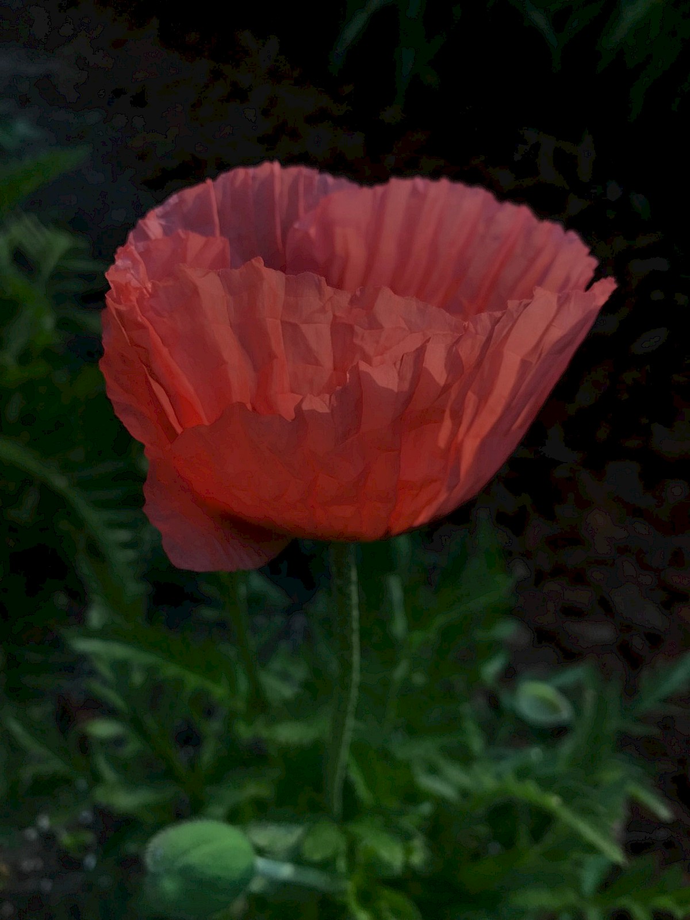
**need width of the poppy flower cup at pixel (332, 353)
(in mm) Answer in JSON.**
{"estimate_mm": 100}

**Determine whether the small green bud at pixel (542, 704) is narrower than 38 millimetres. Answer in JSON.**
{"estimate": true}

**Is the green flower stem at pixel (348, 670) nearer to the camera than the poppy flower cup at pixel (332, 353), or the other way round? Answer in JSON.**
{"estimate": "poppy flower cup"}

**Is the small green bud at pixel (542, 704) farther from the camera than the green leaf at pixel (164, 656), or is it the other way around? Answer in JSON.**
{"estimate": "small green bud"}

